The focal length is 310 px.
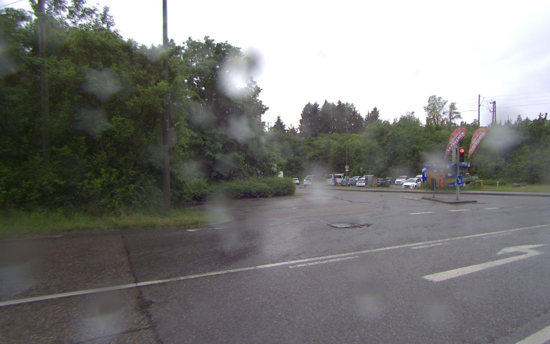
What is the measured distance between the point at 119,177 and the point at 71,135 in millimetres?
1577

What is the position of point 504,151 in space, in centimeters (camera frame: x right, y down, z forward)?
(3663, -315, 4915)

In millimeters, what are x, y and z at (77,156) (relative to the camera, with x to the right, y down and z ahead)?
(-5547, -411, 8973)

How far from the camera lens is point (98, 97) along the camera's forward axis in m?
9.33

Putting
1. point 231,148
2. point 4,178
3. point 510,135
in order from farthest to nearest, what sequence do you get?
point 510,135 > point 231,148 > point 4,178

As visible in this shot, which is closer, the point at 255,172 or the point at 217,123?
the point at 217,123

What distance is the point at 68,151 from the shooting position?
870 centimetres

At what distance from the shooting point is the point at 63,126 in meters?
8.62

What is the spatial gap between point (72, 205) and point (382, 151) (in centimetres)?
5959

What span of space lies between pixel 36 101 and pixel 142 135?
305 cm

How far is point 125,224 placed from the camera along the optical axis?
26.5 ft

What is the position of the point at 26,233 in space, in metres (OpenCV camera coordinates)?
(-5.55, 1.32, 7.18)

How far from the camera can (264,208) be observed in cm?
1407

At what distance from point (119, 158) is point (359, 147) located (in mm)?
61632

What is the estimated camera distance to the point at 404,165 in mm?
56960

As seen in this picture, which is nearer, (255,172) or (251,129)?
(251,129)

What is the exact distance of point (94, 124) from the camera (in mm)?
8004

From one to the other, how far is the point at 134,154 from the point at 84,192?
1.76 meters

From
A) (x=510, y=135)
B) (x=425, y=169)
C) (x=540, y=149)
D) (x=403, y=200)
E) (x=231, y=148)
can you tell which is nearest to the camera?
(x=403, y=200)

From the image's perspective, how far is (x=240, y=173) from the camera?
82.6 feet

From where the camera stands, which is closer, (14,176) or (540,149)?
(14,176)

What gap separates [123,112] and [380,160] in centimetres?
5722

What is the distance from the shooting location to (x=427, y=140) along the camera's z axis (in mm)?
57074
